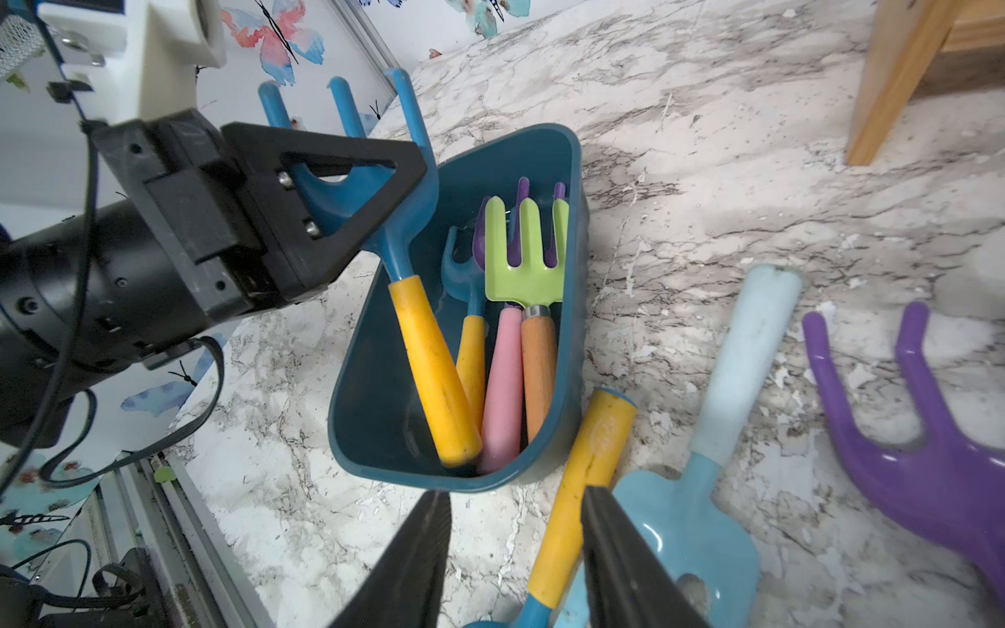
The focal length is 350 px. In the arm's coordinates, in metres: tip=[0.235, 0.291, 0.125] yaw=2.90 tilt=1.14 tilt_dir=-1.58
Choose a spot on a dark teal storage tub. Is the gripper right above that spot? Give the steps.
Dark teal storage tub: at (378, 433)
Going straight down, the gripper lands at: (610, 547)
Error right in the image ~ -0.142 m
Error up in the image ~ 0.064 m
Image right, in the arm's axes = (cos(yaw), sin(yaw)) = (cos(2.90), sin(2.90)) = (-0.971, 0.239)
Image up, in the arm's axes = (-sin(yaw), cos(yaw)) = (-0.239, -0.971)
Move = error right * image right + error up * image up = -0.142 * (-0.971, 0.239) + 0.064 * (-0.239, -0.971) = (0.123, -0.096) m
New position = tip + move = (0.235, 0.291) + (0.123, -0.096) = (0.358, 0.195) m
Distance to move = sqrt(0.123**2 + (-0.096)**2) = 0.156 m
Lined up (within 0.02 m)? 0.156 >= 0.02, so no
